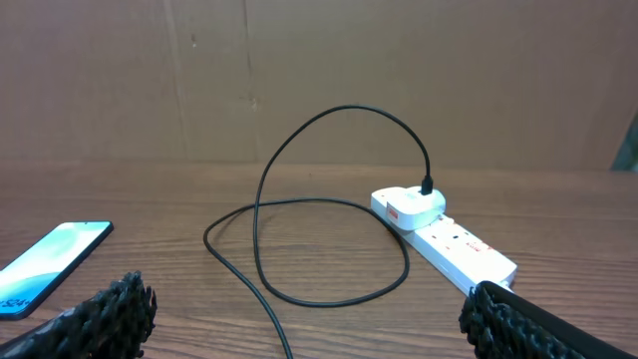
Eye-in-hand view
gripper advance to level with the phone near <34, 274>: 20.6 cm.
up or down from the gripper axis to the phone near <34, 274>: Down.
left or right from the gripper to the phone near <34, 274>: Left.
